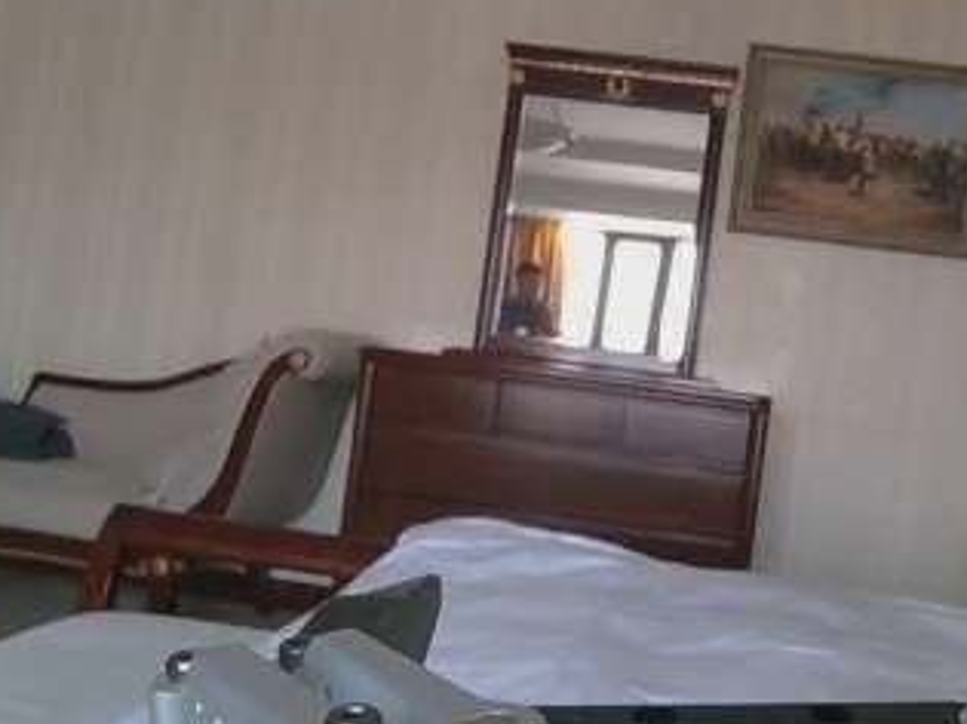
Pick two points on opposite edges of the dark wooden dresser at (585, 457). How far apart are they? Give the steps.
Physical span ≈ 109.6 cm
Opposite edges: (354, 438), (761, 472)
Apparent span = √((761 - 354)² + (472 - 438)²) = 408 px
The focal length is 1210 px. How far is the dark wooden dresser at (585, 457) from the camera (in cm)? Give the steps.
Distance = focal length × physical span / apparent span = 1210 × 109.6 / 408 = 325.0 cm
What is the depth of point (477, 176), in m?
3.714
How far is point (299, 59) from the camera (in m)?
3.758
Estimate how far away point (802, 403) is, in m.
3.632
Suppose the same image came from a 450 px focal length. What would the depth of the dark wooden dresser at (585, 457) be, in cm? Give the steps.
Distance = focal length × physical span / apparent span = 450 × 109.6 / 408 = 120.9 cm
